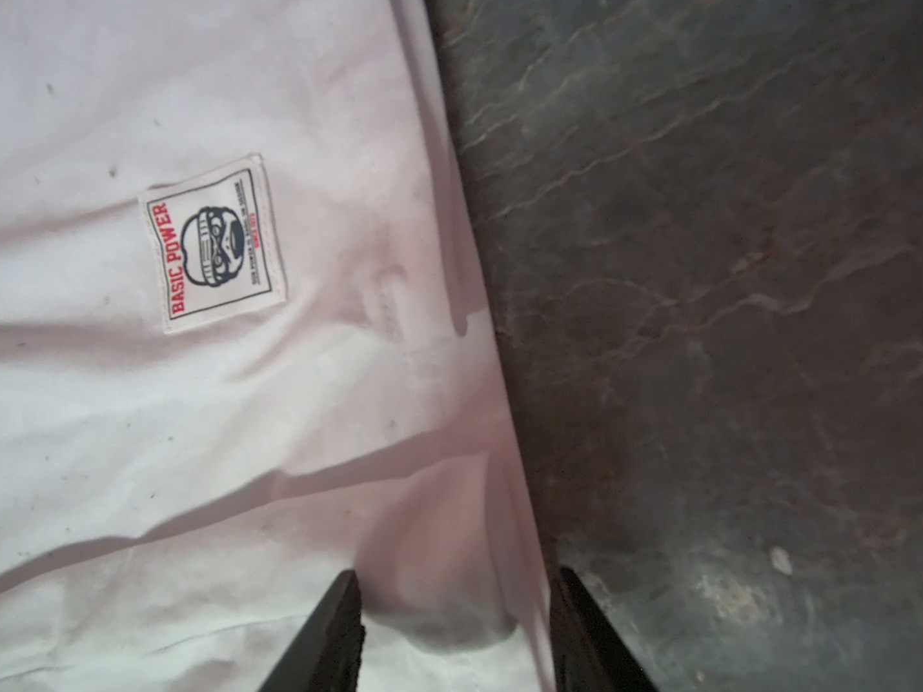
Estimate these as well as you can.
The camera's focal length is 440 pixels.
> From the gripper, is the sewn label toward the right or left edge of the image?
1. left
2. right
1
> Is the cloth at pixel (115,493) past the 4 centimeters mark from the gripper's fingertips when measured in a straight line?
1. Yes
2. No
1
> Looking at the picture, is the cloth at pixel (115,493) down or up from the sewn label? Just say which.
1. down
2. up
1
> After the gripper moves 10 centimeters in its pointing direction, are the fingertips short of the point level with the sewn label?
1. Yes
2. No
2
